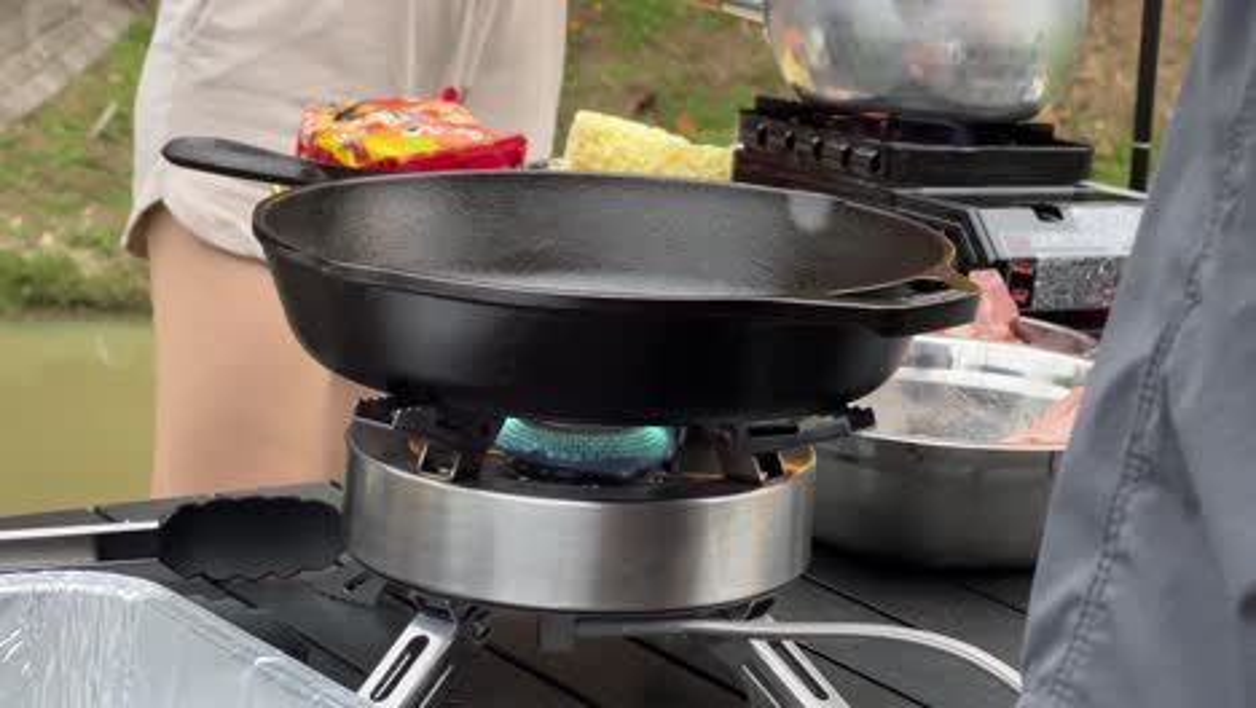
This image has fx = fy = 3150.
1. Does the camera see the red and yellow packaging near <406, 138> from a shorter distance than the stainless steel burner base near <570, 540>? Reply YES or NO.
NO
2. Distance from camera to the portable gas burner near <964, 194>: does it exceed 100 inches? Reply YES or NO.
NO
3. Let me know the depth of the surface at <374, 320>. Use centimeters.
125.0 centimeters
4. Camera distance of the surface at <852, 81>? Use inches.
78.4 inches
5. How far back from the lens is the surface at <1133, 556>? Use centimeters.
99.7 centimeters
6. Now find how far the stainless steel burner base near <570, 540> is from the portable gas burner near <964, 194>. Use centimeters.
74.9 centimeters
